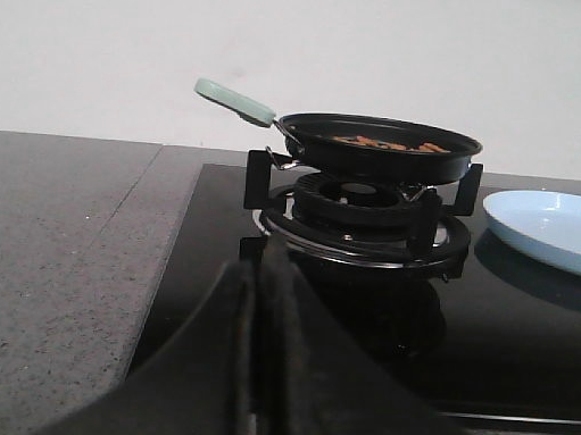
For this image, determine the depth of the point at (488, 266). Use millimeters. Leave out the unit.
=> 442
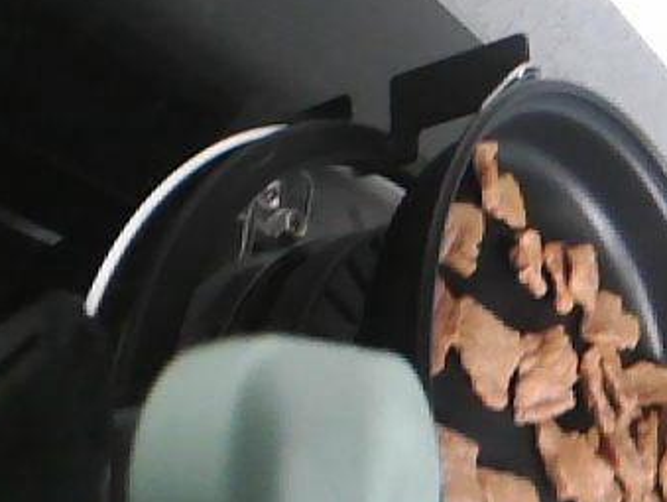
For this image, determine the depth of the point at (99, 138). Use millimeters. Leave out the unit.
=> 246
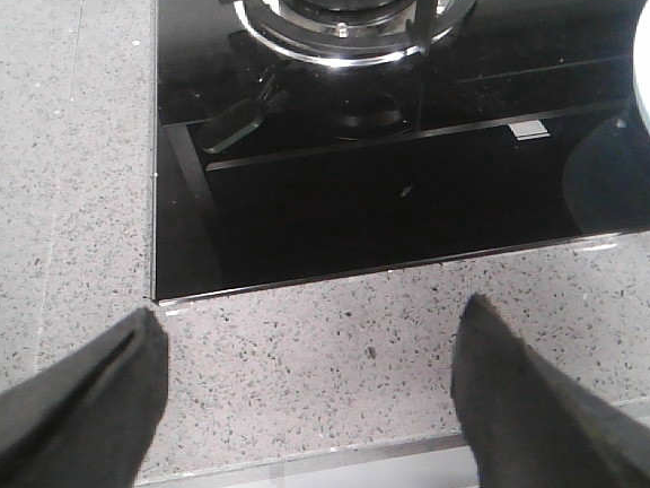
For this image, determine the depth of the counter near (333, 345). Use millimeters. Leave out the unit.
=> 279
